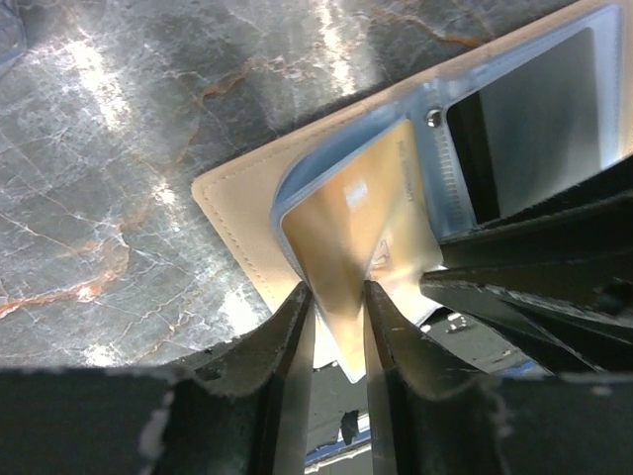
From the camera, how far is the gold credit card near (354,213) (meters)? Tell me briefly. -> Looks like 0.134 m.
From the camera, how far is the open beige card holder near (235,213) (meters)? Tell me briefly. -> Looks like 0.146 m.
From the camera, how far is the surface at (89,140) (meters)? Tell me briefly. -> Looks like 0.124 m.
From the camera, how far is the surface at (16,164) (meters)? Tell me briefly. -> Looks like 0.124 m.
From the camera, how far is the surface at (492,268) (meters)? Tell me briefly. -> Looks like 0.128 m.
